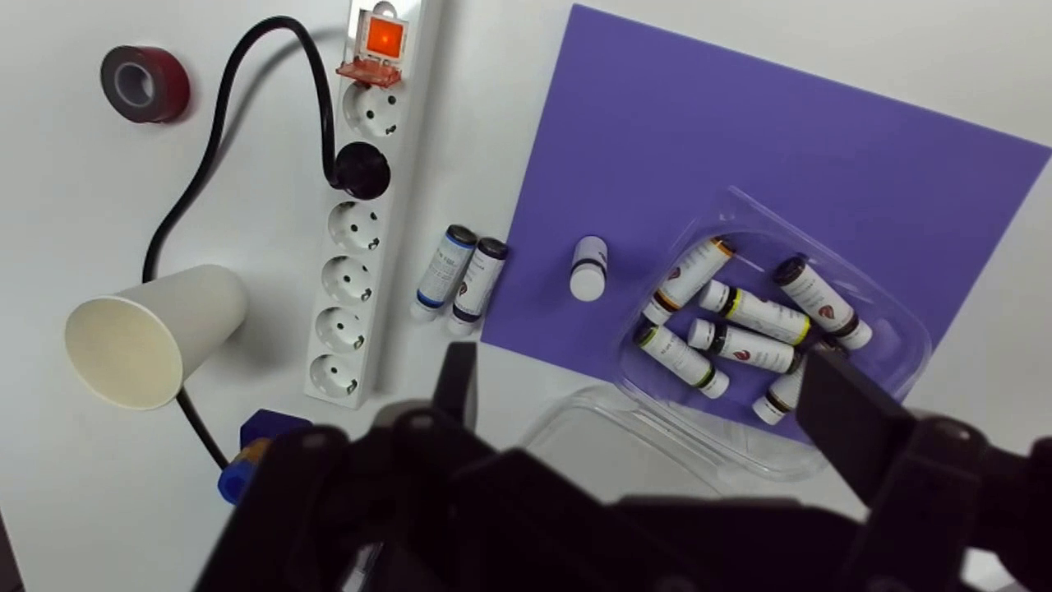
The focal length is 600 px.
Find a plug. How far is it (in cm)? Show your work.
Position in the image: (362, 172)
Edges: (354, 196), (371, 145)
Span in the image = √((371 - 354)² + (196 - 145)²) = 54 px
Actual span ≈ 3.7 cm
Distance from the camera = focal length × actual span / span in the image = 600 × 3.7 / 54 = 41.1 cm
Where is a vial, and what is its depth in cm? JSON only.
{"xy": [588, 267], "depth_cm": 38.3}
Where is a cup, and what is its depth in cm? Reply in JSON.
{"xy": [165, 329], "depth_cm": 40.2}
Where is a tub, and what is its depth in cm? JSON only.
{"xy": [900, 316], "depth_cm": 44.3}
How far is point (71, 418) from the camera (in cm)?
58.4
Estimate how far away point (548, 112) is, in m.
0.422
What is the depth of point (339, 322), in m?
0.481
